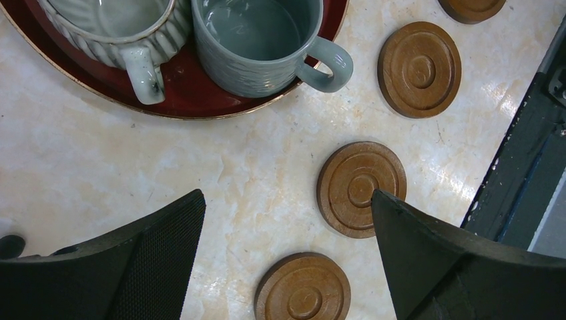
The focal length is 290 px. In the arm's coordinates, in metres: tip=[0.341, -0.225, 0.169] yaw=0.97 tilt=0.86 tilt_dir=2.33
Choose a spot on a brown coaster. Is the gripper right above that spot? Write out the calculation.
Brown coaster: at (362, 169)
Going straight down, the gripper lands at: (252, 174)
Offset right in the picture ≈ 0.122 m
Offset up in the picture ≈ 0.004 m
Picture right, in the arm's axes = (cos(yaw), sin(yaw)) = (cos(0.97), sin(0.97)) = (0.565, 0.825)
Picture up, in the arm's axes = (-sin(yaw), cos(yaw)) = (-0.825, 0.565)
Move = offset right × picture right + offset up × picture up = 0.122 × (0.565, 0.825) + 0.004 × (-0.825, 0.565) = (0.066, 0.103) m
Target = tip + move = (0.341, -0.225) + (0.066, 0.103) = (0.407, -0.122) m
Length of the move = √(0.066² + 0.103²) = 0.122 m
Lined up (within 0.02 m)? 0.122 ≥ 0.02, so no
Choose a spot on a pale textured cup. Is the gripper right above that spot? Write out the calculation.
Pale textured cup: at (107, 21)
Going straight down, the gripper lands at: (252, 174)
Offset right in the picture ≈ -0.127 m
Offset up in the picture ≈ 0.134 m
Picture right, in the arm's axes = (cos(yaw), sin(yaw)) = (cos(0.97), sin(0.97)) = (0.565, 0.825)
Picture up, in the arm's axes = (-sin(yaw), cos(yaw)) = (-0.825, 0.565)
Move = offset right × picture right + offset up × picture up = -0.127 × (0.565, 0.825) + 0.134 × (-0.825, 0.565) = (-0.182, -0.029) m
Target = tip + move = (0.341, -0.225) + (-0.182, -0.029) = (0.159, -0.254) m
Length of the move = √((-0.182)² + (-0.029)²) = 0.184 m
Lined up (within 0.02 m)? 0.184 ≥ 0.02, so no
